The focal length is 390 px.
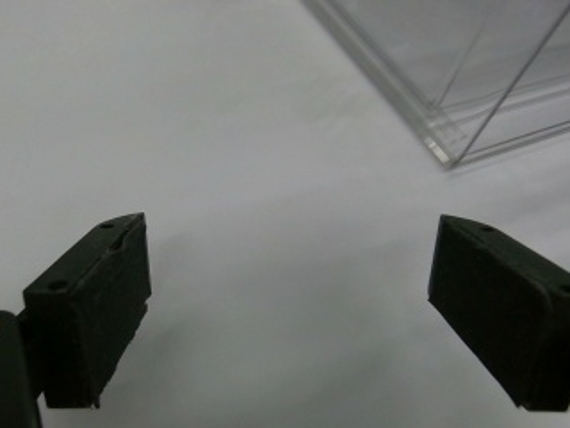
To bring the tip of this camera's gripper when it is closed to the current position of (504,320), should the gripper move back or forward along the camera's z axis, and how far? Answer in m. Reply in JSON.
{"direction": "back", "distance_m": 0.038}

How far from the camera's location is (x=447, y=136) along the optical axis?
6.65 inches

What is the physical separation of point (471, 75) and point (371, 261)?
4.72 inches

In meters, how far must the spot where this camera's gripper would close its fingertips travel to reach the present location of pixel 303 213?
0.027

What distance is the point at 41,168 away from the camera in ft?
0.449

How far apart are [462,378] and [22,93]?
0.195m

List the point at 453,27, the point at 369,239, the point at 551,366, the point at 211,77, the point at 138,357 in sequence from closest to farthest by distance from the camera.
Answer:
the point at 551,366
the point at 138,357
the point at 369,239
the point at 211,77
the point at 453,27

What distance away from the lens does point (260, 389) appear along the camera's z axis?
0.347 feet

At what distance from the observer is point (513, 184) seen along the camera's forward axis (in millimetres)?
158

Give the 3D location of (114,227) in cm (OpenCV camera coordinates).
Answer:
(-3.8, 0.3, 8.3)

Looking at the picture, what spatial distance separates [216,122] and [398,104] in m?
0.082

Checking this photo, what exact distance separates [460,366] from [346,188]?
2.70 inches

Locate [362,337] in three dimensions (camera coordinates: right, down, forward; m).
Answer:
(0.023, 0.037, 0.117)

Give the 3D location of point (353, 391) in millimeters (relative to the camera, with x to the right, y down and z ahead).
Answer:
(19, 49, 109)

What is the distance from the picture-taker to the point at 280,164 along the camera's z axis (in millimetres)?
151

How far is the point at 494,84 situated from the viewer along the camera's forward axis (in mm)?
192

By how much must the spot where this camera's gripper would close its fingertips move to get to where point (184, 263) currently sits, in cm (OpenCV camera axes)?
(-3.3, 0.8, 0.9)

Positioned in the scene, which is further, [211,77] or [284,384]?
[211,77]

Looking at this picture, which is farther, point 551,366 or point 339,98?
point 339,98

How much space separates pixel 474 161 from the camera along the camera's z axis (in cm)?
16.3

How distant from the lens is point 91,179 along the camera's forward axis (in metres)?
0.136

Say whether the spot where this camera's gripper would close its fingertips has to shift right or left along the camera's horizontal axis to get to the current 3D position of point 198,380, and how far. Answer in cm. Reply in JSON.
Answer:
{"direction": "left", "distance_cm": 2.4}

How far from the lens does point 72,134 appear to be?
147mm

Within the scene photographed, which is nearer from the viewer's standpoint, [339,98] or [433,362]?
[433,362]

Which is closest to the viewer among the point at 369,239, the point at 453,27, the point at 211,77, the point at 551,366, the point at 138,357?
the point at 551,366
